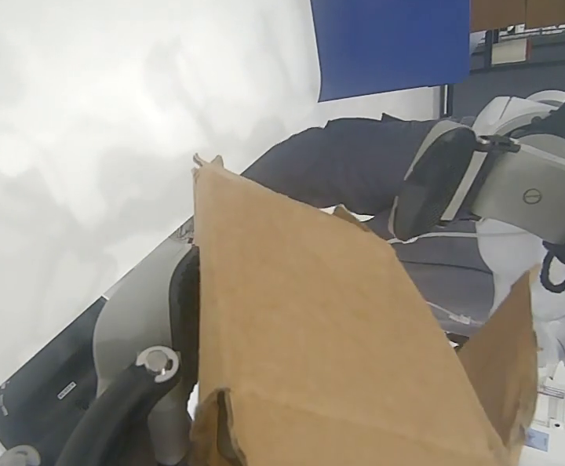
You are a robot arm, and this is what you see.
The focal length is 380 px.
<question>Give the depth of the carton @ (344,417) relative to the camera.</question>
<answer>7.1cm</answer>
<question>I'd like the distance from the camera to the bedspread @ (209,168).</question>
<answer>Not found</answer>
